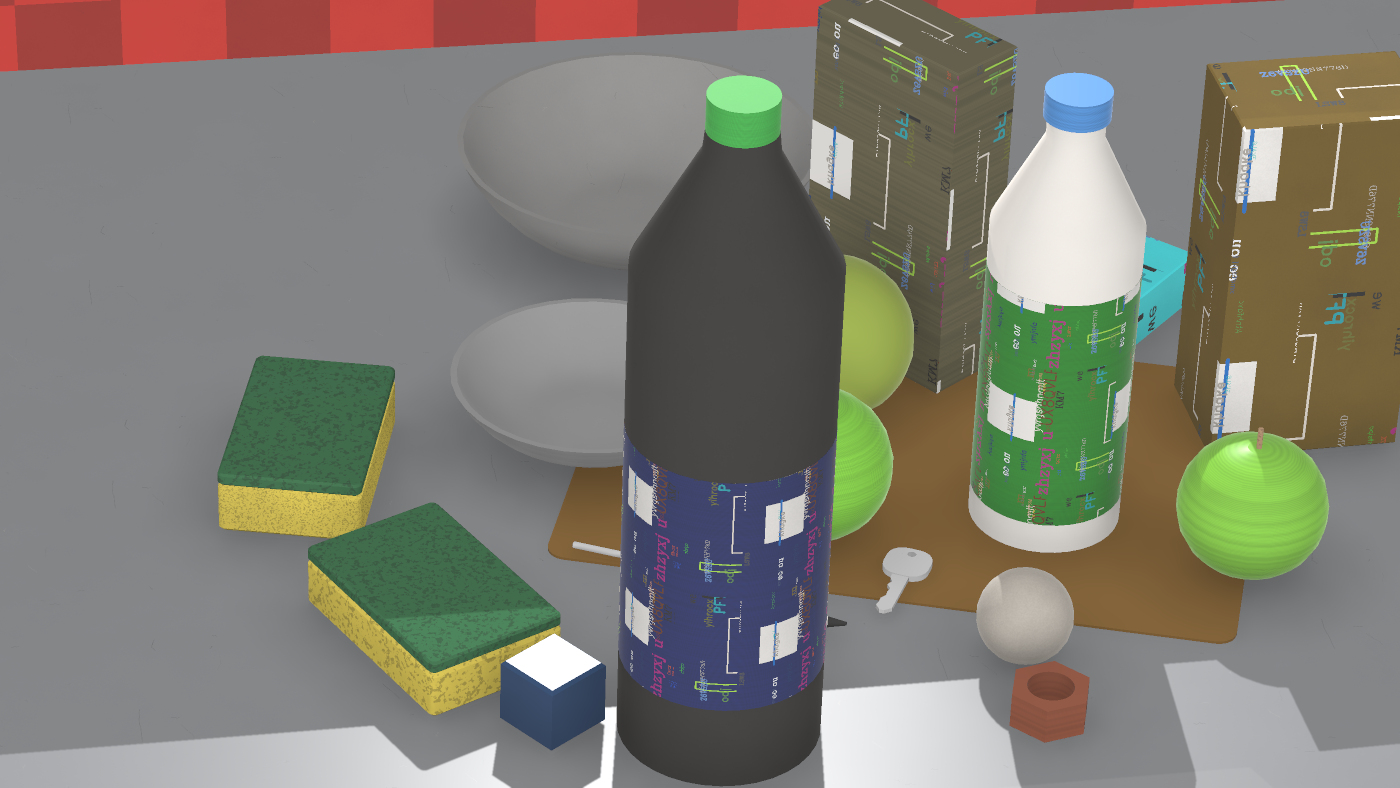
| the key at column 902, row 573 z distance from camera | 2.13 metres |
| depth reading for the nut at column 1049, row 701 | 2.03 metres |
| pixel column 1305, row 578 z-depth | 2.14 metres |
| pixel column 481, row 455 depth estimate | 2.20 metres |
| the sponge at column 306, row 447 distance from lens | 2.15 metres |
